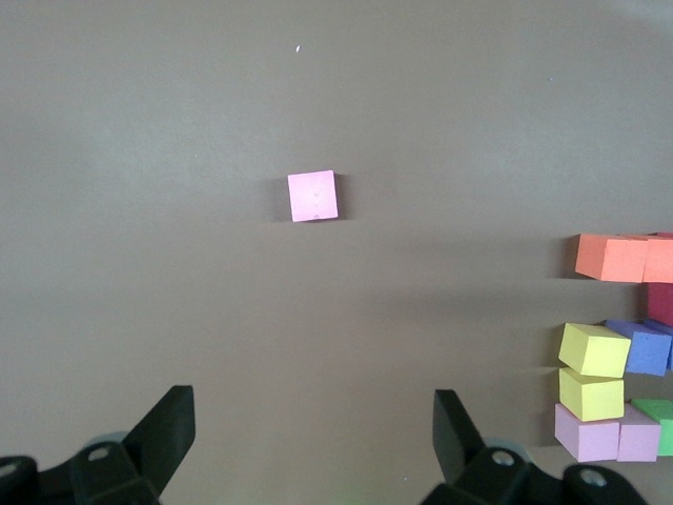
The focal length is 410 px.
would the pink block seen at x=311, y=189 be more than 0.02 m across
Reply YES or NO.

YES.

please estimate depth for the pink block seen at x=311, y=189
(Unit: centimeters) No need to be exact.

Approx. 54 cm.

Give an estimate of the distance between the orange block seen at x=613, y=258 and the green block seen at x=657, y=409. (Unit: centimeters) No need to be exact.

Approx. 28 cm.

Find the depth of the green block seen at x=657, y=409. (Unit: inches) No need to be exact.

Approx. 25 in.

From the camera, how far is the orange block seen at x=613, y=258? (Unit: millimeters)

Approx. 552 mm.

